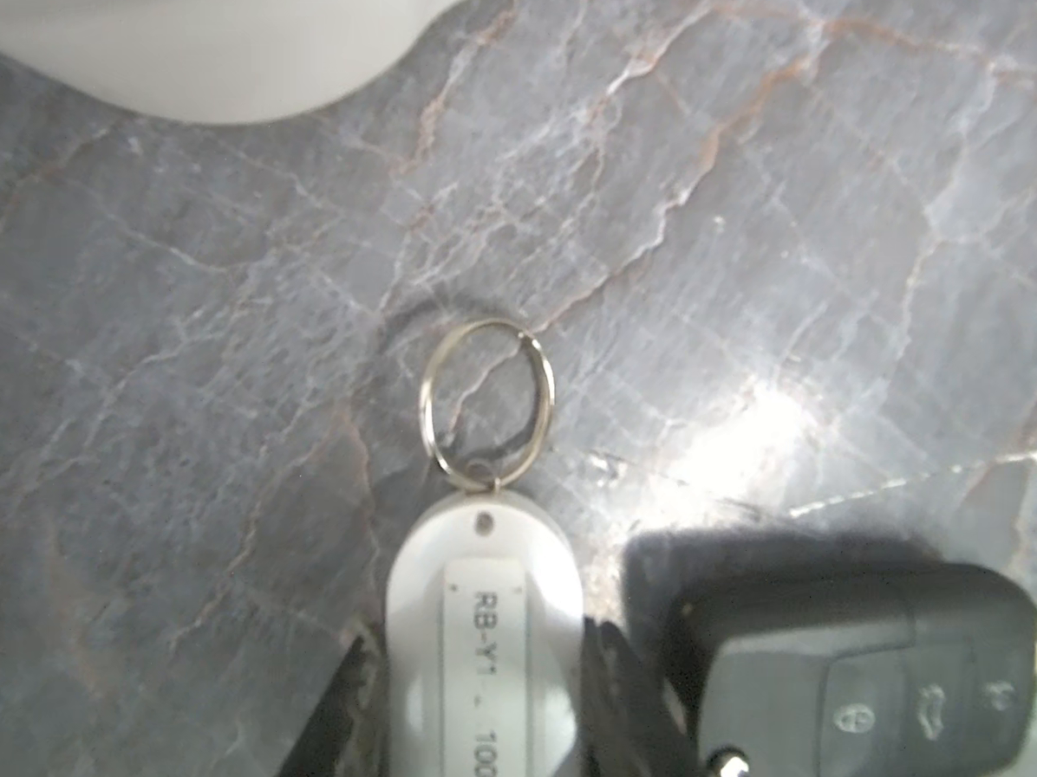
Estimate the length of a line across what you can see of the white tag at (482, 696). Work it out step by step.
Actual size ≈ 1.3 cm
Opposite edges: (442, 696), (527, 696)
Apparent size = 527 − 442 = 85 px
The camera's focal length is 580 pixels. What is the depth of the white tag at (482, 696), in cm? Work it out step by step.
Depth = focal length × actual size ÷ apparent size = 580 × 1.3 ÷ 85 = 8.9 cm
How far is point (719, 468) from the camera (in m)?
0.10
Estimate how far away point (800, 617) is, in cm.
9.0
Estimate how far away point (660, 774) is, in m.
0.06
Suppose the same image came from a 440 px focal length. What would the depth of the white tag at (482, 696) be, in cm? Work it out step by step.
Depth = focal length × actual size ÷ apparent size = 440 × 1.3 ÷ 85 = 6.7 cm
